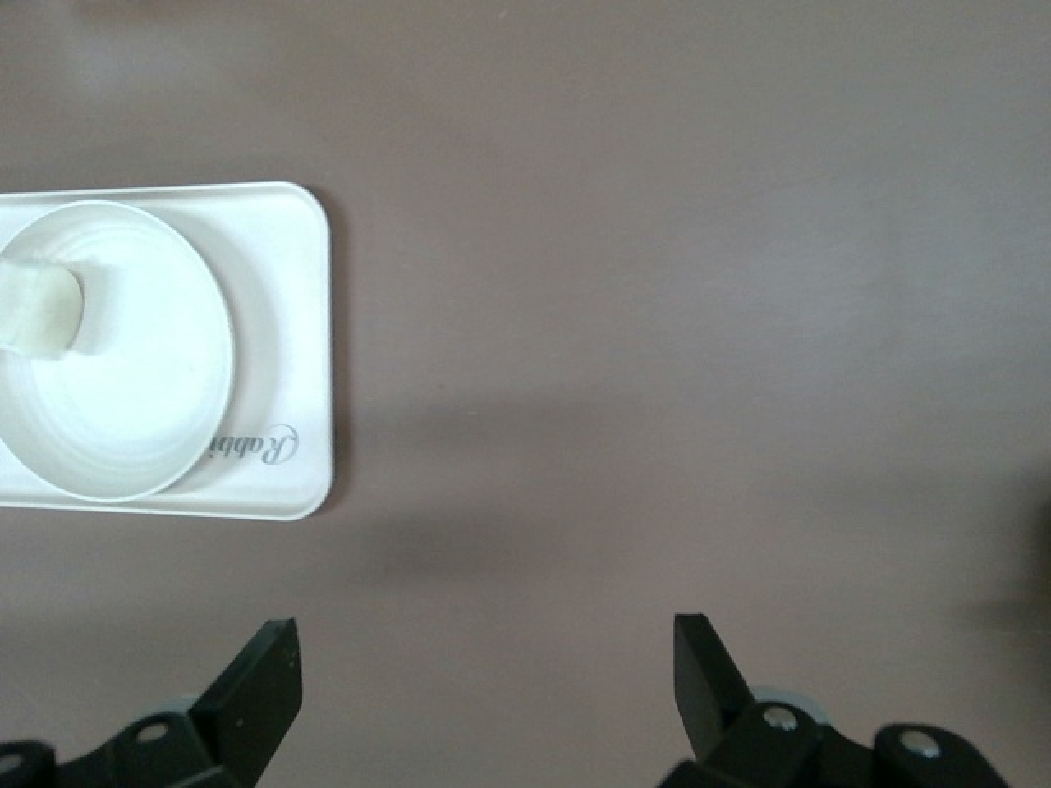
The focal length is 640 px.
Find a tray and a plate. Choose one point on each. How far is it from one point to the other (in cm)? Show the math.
Tray: pixel (260, 233), depth ≈ 41.2 cm
Plate: pixel (110, 419), depth ≈ 43.9 cm
Gap across the image ≈ 16.9 cm
Depth gap = 43.9 − 41.2 = 2.7 cm
Straight-line distance = √(gap across the image² + depth gap²) = √(16.9² + 2.7²) = 17.1 cm
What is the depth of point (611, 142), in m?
0.374
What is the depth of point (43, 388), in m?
0.444
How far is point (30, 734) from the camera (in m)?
0.470
